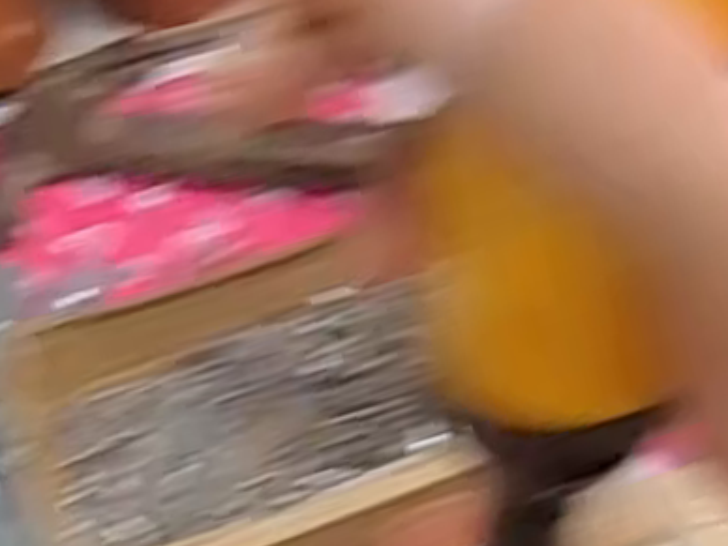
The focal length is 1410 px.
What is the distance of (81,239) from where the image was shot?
1.743 feet

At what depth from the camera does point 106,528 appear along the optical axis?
0.44m

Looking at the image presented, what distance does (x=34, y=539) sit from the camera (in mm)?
435

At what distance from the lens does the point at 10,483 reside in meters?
0.44

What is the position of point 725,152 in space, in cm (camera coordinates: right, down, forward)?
(3.8, -1.2, 14.6)

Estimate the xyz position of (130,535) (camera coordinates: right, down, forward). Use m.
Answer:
(-0.073, 0.082, 0.438)

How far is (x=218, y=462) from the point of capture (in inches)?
18.05

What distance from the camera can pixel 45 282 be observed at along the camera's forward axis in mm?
516

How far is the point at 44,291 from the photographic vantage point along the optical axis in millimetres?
514

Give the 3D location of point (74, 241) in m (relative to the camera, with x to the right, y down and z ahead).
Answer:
(-0.108, -0.011, 0.531)

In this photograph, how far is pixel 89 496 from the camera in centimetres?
44.2

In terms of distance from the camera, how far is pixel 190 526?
0.44m
